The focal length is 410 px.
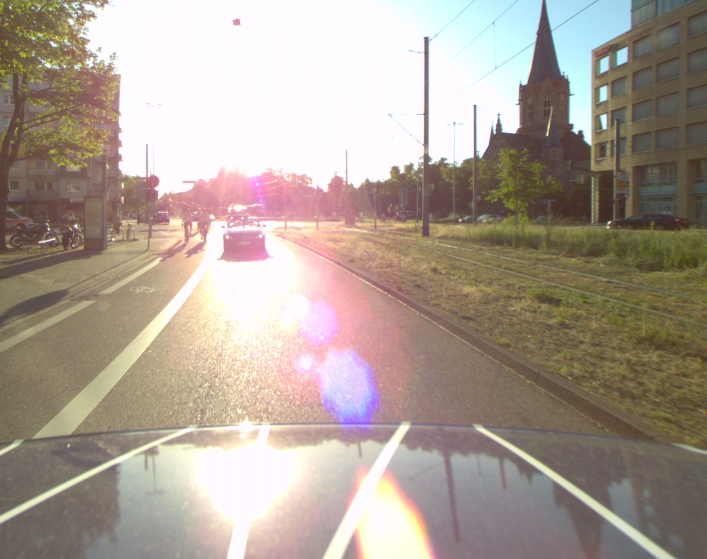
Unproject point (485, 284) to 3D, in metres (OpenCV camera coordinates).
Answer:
(2.51, 0.04, 9.29)

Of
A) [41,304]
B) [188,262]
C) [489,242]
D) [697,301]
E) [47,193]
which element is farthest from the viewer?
[47,193]

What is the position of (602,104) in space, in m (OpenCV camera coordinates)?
(29.57, -21.87, 55.94)

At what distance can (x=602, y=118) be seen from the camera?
57368mm

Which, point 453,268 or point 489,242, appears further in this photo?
point 489,242

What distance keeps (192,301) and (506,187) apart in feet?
66.3

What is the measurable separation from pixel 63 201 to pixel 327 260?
5511cm

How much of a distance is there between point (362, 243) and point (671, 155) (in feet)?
147

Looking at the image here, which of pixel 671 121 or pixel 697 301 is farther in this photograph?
pixel 671 121

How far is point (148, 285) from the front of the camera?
9458 millimetres

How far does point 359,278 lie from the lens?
9.76 meters

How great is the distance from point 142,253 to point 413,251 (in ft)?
34.8

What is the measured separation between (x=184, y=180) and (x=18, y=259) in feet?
154

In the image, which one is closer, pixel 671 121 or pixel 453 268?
pixel 453 268

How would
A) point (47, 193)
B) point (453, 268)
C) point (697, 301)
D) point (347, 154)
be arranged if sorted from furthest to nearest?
point (47, 193) > point (347, 154) > point (453, 268) > point (697, 301)

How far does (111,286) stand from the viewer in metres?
9.20

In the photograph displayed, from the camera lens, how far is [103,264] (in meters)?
12.3

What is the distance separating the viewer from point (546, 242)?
1599cm

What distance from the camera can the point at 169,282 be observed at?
9.66 metres

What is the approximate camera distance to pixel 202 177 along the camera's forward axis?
57063 mm

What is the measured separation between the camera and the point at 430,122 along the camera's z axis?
23973mm

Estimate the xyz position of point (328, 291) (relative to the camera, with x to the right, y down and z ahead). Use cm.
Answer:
(-63, 22, 880)

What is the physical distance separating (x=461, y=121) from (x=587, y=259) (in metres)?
52.6
